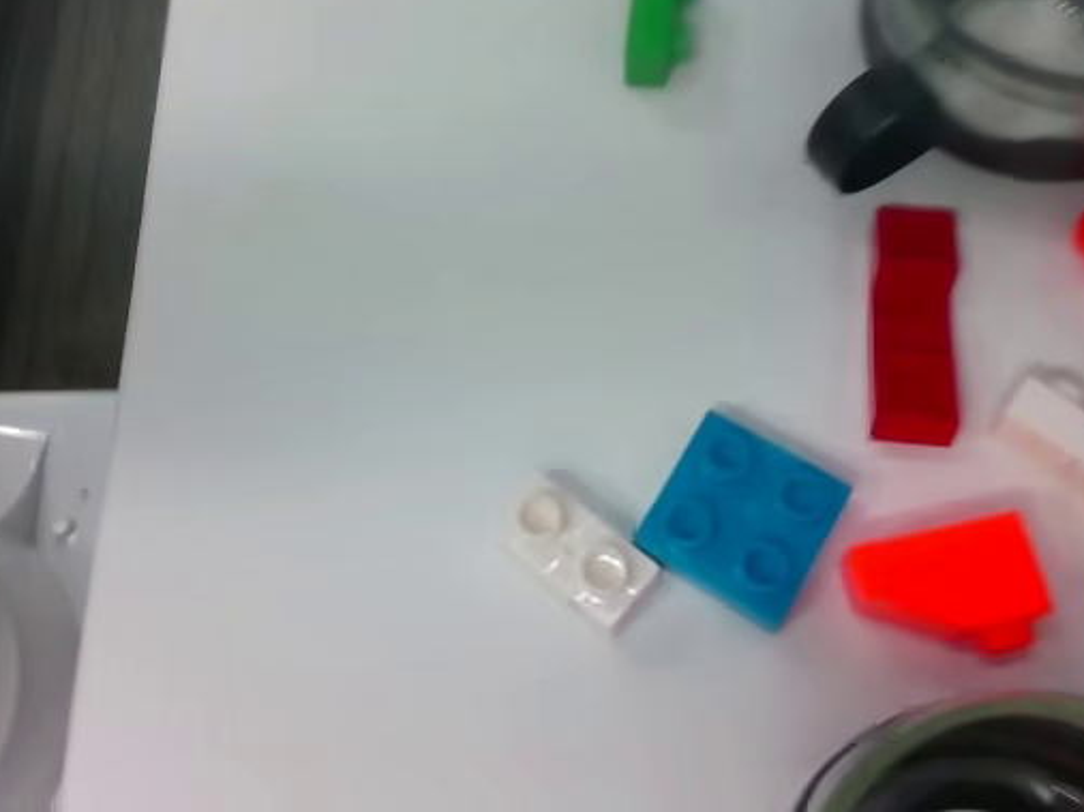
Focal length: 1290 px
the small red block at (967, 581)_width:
0.8 inches
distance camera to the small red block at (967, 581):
9.0 inches
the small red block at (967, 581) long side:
1.2 inches
